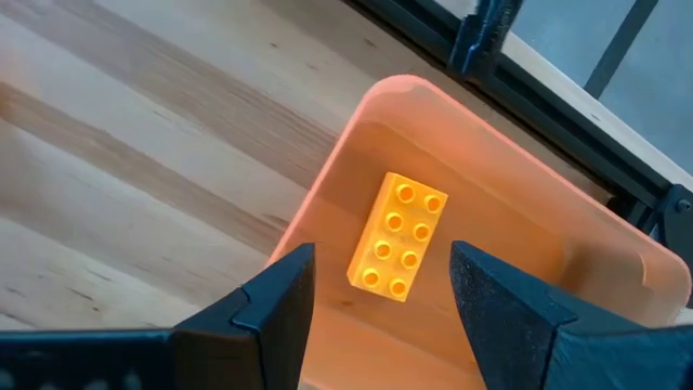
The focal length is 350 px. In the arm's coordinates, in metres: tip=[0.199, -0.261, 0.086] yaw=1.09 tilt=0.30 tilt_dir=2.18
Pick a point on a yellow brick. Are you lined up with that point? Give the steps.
Yellow brick: pixel (409, 204)
Where the gripper would land: (348, 212)
Offset right in the picture ≈ 0.029 m
Offset up in the picture ≈ 0.006 m
Picture right, in the arm's axes = (cos(yaw), sin(yaw)) = (cos(1.09), sin(1.09)) = (0.462, 0.887)
Picture up, in the arm's axes = (-sin(yaw), cos(yaw)) = (-0.887, 0.462)
Move = offset right × picture right + offset up × picture up = 0.029 × (0.462, 0.887) + 0.006 × (-0.887, 0.462) = (0.008, 0.028) m
Goal = tip + move = (0.199, -0.261) + (0.008, 0.028) = (0.207, -0.233) m
Distance to move = √(0.008² + 0.028²) = 0.029 m
Lined up (within 0.02 m)? 0.029 ≥ 0.02, so no
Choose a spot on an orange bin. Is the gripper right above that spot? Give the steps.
Orange bin: pixel (386, 345)
Where the gripper would land: (348, 212)
Offset right in the picture ≈ 0.024 m
Offset up in the picture ≈ -0.085 m
Picture right, in the arm's axes = (cos(yaw), sin(yaw)) = (cos(1.09), sin(1.09)) = (0.462, 0.887)
Picture up, in the arm's axes = (-sin(yaw), cos(yaw)) = (-0.887, 0.462)
Move = offset right × picture right + offset up × picture up = 0.024 × (0.462, 0.887) + (-0.085) × (-0.887, 0.462) = (0.086, -0.018) m
Goal = tip + move = (0.199, -0.261) + (0.086, -0.018) = (0.285, -0.279) m
Distance to move = √(0.086² + (-0.018)²) = 0.088 m
Lined up (within 0.02 m)? 0.088 ≥ 0.02, so no
